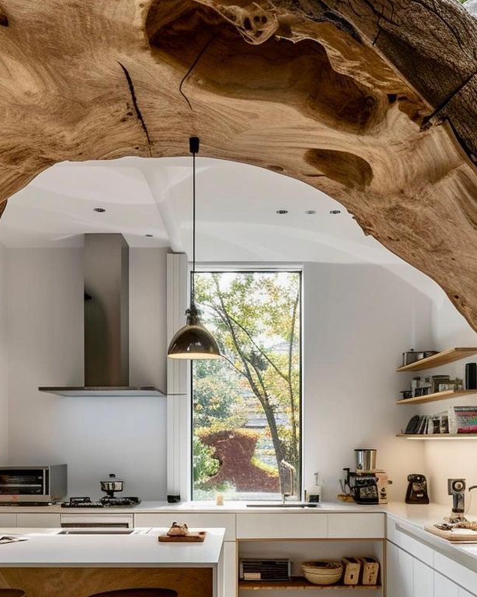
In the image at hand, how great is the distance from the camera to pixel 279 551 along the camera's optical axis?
18.1ft

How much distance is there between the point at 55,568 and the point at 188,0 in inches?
107

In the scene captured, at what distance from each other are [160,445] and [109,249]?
1646 millimetres

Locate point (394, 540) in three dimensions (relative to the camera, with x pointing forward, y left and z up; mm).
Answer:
(4977, -1086, -1690)

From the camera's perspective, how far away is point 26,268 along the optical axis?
6.08 m

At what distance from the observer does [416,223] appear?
6.36 feet

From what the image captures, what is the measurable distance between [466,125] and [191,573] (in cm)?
282

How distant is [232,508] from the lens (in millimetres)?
5270

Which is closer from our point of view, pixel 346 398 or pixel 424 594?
pixel 424 594

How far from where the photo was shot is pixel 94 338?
562 cm

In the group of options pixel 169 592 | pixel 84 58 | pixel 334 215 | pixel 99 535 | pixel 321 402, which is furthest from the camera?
pixel 321 402

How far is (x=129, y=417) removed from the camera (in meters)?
5.94

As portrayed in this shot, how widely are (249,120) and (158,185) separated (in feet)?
7.31

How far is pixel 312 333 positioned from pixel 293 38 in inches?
181

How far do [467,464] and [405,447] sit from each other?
3.36 feet

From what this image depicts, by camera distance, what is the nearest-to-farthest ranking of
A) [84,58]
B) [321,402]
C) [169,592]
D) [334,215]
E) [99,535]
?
[84,58]
[169,592]
[99,535]
[334,215]
[321,402]

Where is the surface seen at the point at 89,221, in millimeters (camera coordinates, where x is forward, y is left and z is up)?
(5386, 1100, 561)

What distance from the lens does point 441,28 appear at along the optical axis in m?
1.42

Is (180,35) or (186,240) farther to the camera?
(186,240)

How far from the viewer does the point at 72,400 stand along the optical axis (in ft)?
19.5

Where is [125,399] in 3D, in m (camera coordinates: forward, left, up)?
(5.96, 0.94, -0.84)

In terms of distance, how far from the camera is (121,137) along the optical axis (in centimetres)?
227

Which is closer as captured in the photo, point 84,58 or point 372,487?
point 84,58
